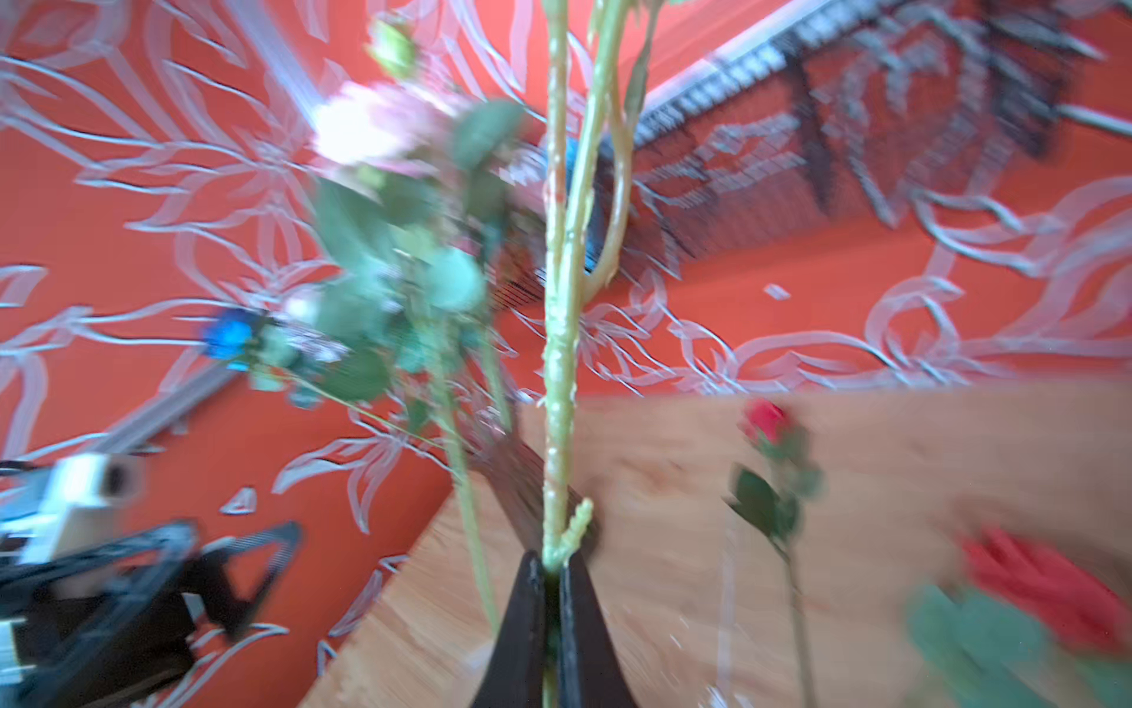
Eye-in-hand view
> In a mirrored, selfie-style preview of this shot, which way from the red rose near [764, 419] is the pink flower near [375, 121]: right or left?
right
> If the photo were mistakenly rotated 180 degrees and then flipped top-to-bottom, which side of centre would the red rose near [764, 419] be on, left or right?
left
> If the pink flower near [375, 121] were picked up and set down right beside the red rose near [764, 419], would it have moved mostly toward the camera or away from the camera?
away from the camera
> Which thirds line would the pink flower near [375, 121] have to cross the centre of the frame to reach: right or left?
right
